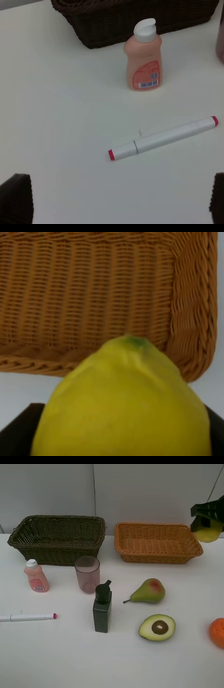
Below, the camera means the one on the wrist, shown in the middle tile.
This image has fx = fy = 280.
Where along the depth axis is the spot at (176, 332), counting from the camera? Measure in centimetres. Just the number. 28.5
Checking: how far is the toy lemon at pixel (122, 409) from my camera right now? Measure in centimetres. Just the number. 8.4
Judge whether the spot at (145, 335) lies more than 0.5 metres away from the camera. No
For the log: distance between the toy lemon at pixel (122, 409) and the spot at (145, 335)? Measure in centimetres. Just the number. 21.7
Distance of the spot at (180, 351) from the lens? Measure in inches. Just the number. 10.4
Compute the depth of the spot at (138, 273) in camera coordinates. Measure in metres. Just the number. 0.317
